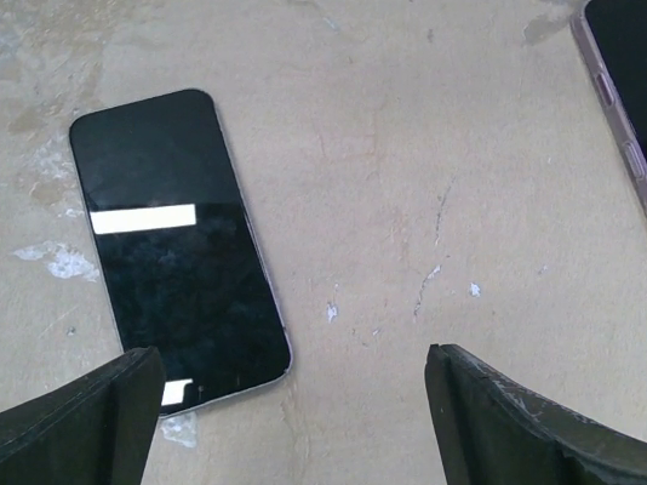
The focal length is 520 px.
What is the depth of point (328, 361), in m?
0.24
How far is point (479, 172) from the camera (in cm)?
26.3
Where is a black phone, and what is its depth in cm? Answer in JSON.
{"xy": [193, 303], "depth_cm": 23.1}
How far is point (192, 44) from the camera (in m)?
0.26
